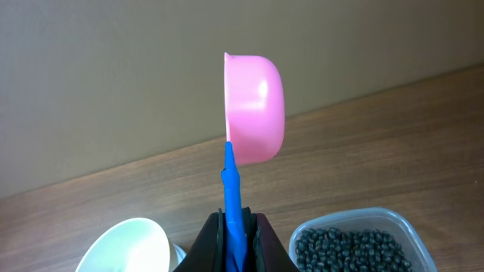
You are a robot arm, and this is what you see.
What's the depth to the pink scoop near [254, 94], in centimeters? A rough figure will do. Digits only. 13
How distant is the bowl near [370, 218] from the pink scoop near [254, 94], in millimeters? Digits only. 307
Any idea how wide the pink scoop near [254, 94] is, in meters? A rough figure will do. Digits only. 0.03
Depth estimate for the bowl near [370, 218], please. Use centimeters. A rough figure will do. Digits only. 34
